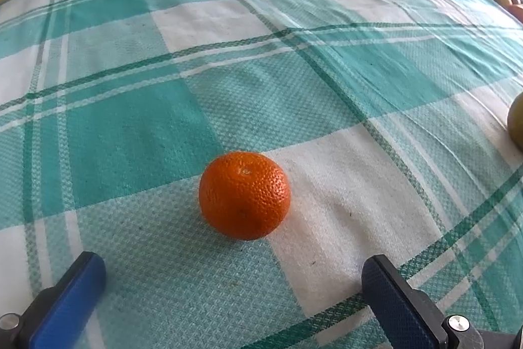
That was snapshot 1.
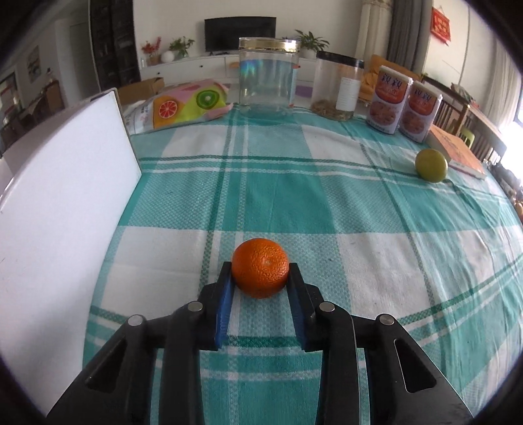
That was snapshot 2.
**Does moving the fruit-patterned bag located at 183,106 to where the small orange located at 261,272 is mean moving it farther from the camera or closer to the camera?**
Closer.

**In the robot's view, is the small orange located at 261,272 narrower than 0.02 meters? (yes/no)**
No.

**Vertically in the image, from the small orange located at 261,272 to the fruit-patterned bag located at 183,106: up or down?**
Up.

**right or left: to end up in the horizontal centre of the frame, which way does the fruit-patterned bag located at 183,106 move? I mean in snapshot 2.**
Right.

